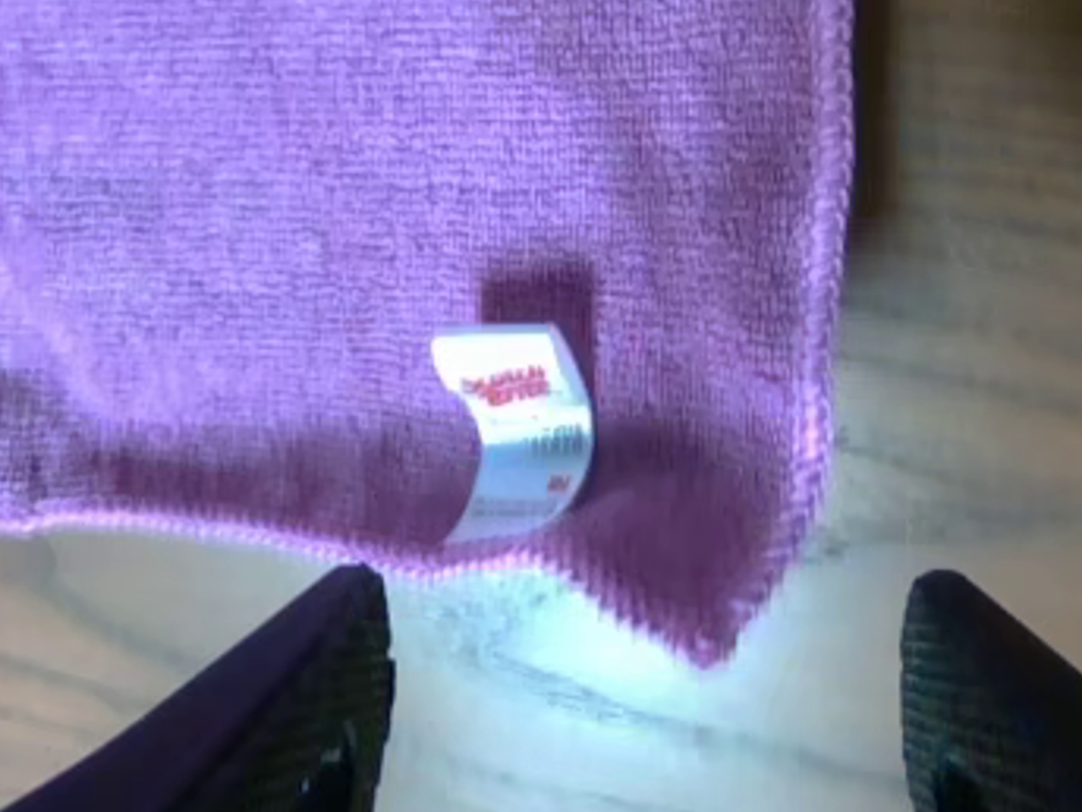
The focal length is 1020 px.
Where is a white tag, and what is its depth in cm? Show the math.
Location: (504, 363)
Edge pixels: (506, 325), (523, 529)
Size in the image = sqrt((523 - 506)^2 + (529 - 325)^2) = 205 px
Physical size: about 3.0 cm
Distance from the camera = focal length * physical size / size in the image = 1020 * 3.0 / 205 = 14.9 cm
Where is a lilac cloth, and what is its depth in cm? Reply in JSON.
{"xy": [231, 45], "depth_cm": 15.0}
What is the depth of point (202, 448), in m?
0.174
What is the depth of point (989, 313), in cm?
14.6
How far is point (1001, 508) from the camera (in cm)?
15.6
